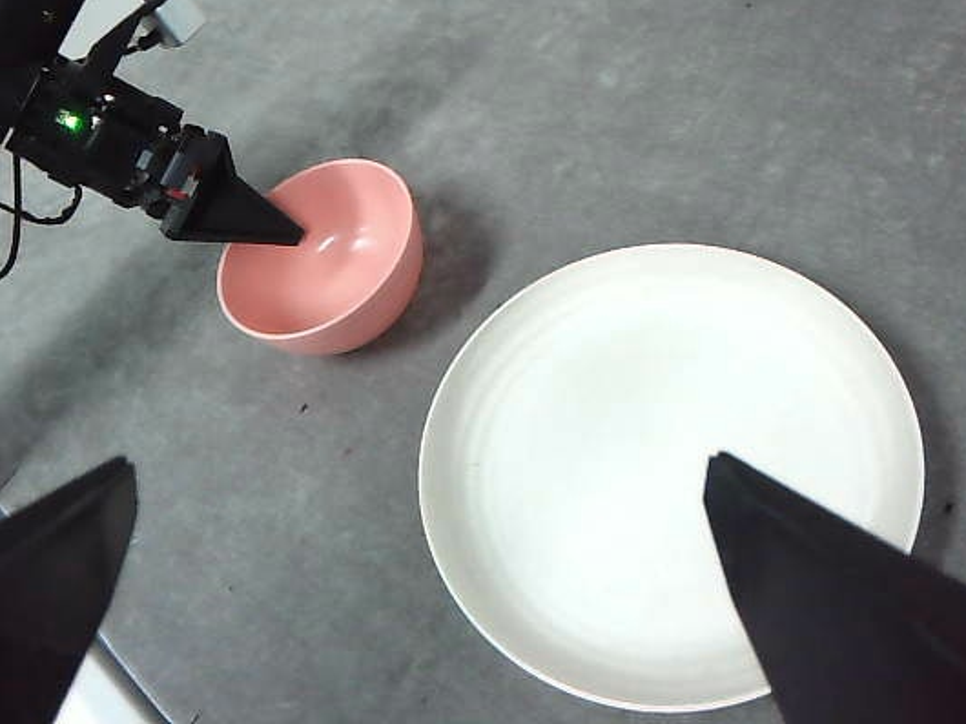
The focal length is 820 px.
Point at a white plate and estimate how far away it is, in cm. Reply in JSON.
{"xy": [644, 360], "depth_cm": 38.4}
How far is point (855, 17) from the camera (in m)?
0.455
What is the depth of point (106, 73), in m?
0.417
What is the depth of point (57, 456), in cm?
51.6
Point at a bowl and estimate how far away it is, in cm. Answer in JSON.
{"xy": [327, 294], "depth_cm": 49.1}
